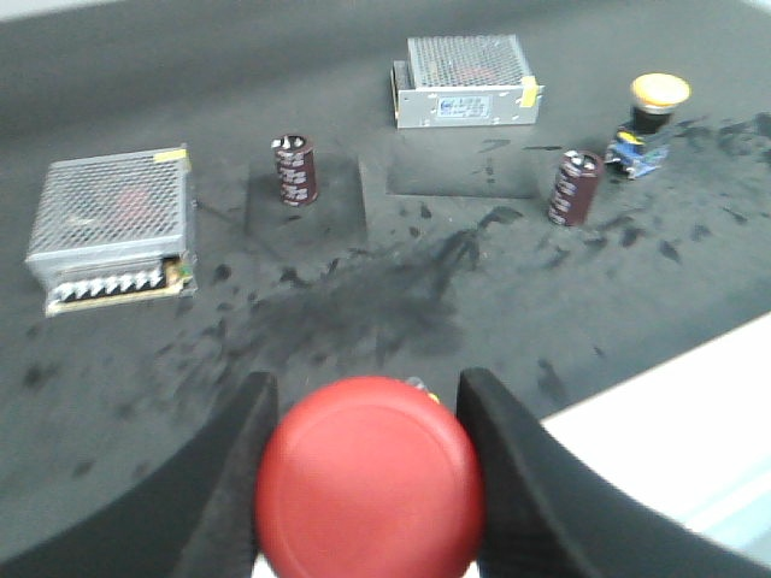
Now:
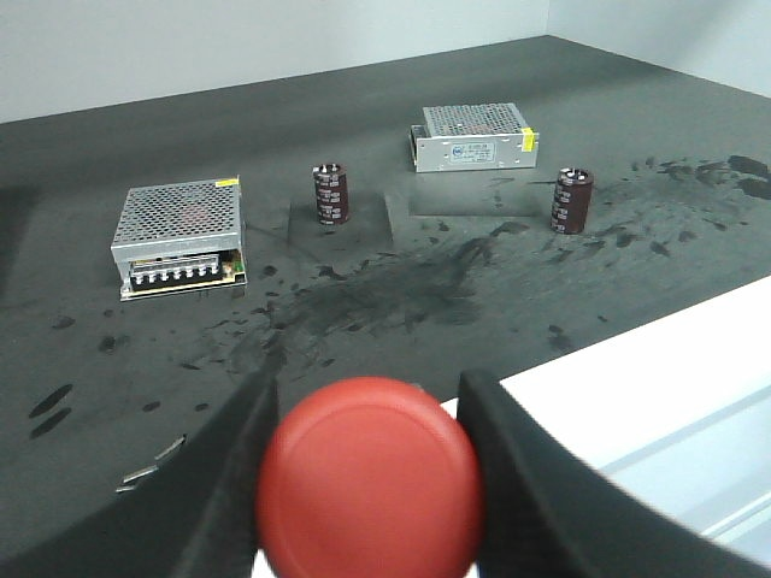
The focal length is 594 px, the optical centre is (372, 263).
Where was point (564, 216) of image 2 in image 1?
[565, 208]
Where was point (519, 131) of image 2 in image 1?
[520, 82]
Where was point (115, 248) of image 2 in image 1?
[36, 257]
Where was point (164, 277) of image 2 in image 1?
[96, 291]
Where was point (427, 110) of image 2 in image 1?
[412, 42]
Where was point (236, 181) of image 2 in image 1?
[182, 152]
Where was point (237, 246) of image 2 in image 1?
[182, 251]
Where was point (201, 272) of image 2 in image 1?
[140, 285]
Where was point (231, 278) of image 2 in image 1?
[177, 287]
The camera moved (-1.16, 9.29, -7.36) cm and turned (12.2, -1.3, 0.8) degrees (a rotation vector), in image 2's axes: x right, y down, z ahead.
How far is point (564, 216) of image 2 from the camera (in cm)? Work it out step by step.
Same point in image 1: (565, 208)
Lens distortion: small
With the camera's turn undone = (565, 208) rotated by (-12.2, 1.3, -0.8) degrees = (581, 332)
Shift in y = 332 - 216 = 116 px
Pixels from centre = 332 - 263 = 69 px
Depth = (focal length · move down - pixels from centre · move ahead) / shift = (594 · 9.29 - 69 · (-7.36)) / 116 = (5518.26 - (-507.84)) / 116 = 6026.1 / 116 = 51.9 cm
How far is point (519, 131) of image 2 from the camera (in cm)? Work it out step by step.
Same point in image 1: (520, 82)
Lens distortion: small
With the camera's turn undone = (520, 82) rotated by (-12.2, 1.3, -0.8) degrees = (527, 211)
Shift in y = 211 - 131 = 80 px
Pixels from centre = 211 - 263 = -52 px
Depth = (focal length · move down - pixels from centre · move ahead) / shift = (594 · 9.29 - (-52) · (-7.36)) / 80 = (5518.26 - 382.72) / 80 = 5135.54 / 80 = 64.2 cm
